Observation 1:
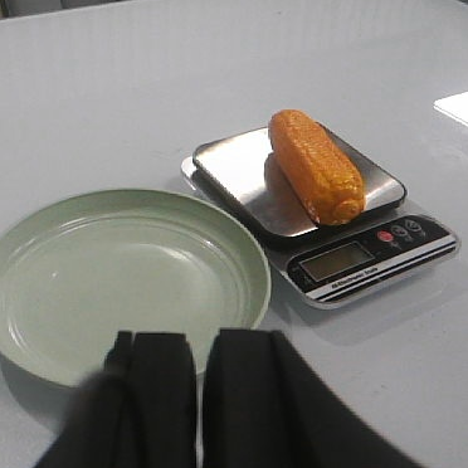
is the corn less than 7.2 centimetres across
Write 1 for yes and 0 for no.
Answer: 1
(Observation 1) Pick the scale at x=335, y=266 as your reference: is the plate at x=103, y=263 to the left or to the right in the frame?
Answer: left
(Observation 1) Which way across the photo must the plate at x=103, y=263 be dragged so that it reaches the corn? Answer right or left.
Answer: right
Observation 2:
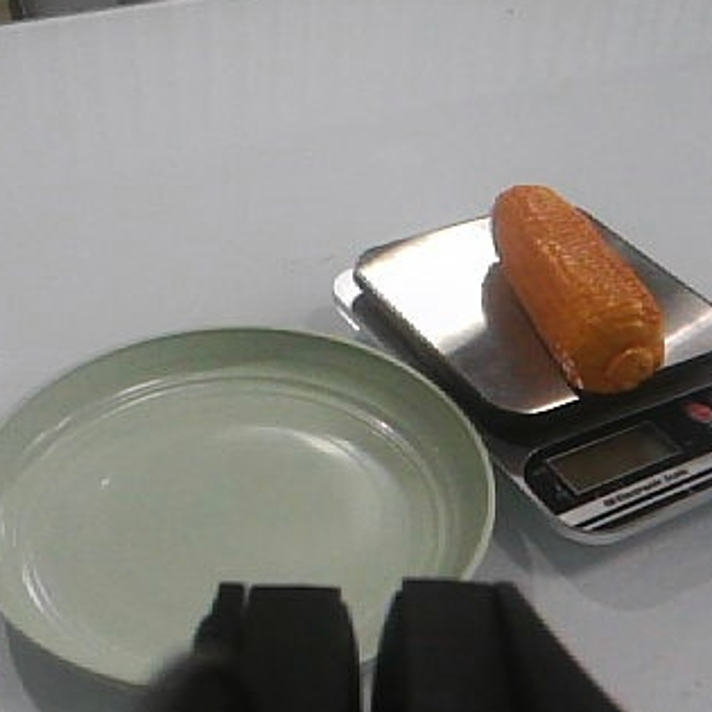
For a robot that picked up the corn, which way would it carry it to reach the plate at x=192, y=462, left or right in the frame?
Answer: left
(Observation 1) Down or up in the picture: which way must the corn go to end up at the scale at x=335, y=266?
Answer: down
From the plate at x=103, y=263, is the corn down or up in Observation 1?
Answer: up
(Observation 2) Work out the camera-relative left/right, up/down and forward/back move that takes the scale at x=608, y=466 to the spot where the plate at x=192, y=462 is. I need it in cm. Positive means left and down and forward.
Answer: +16.8, -0.1, +1.8
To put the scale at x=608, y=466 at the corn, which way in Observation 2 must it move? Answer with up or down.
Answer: up
